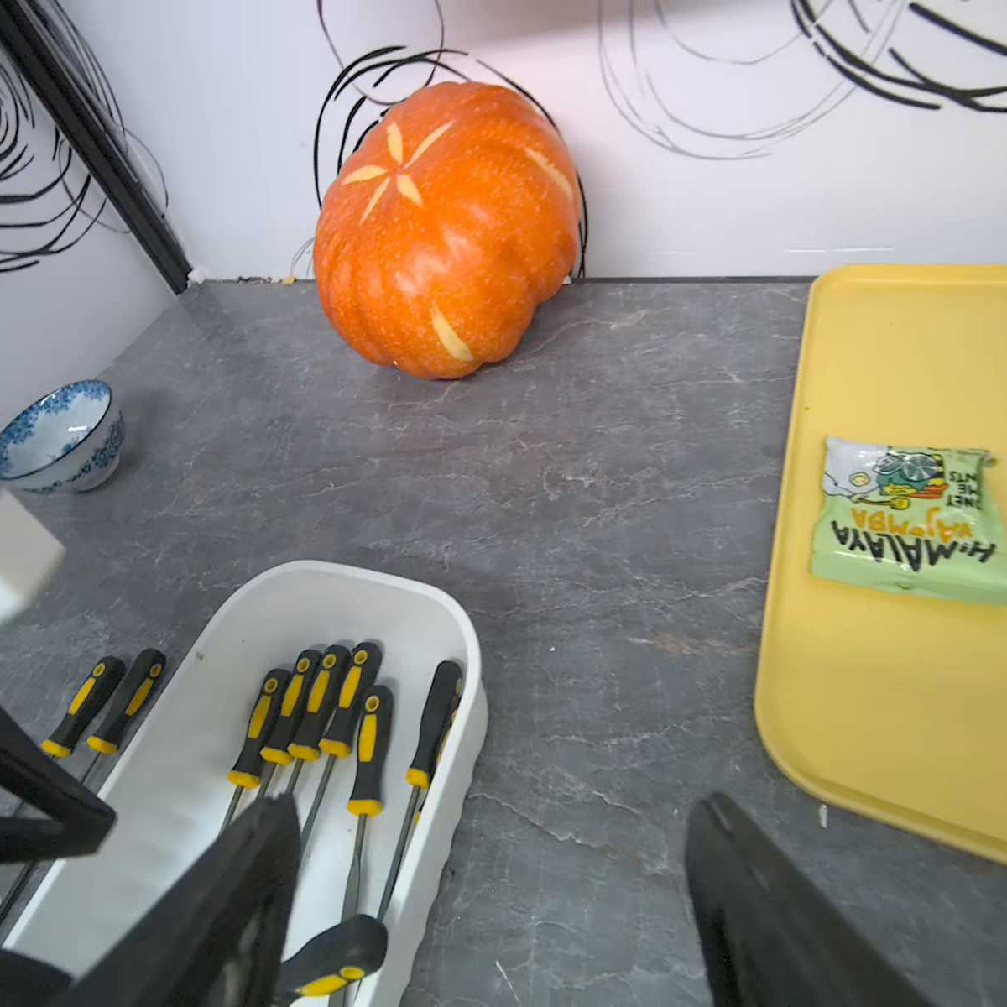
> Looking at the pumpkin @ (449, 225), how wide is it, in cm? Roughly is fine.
I'd put it at 19 centimeters.
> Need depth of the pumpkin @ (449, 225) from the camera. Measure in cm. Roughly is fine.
Its depth is about 39 centimeters.
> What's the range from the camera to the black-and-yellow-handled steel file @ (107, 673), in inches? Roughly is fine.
The black-and-yellow-handled steel file @ (107, 673) sits about 15 inches away.
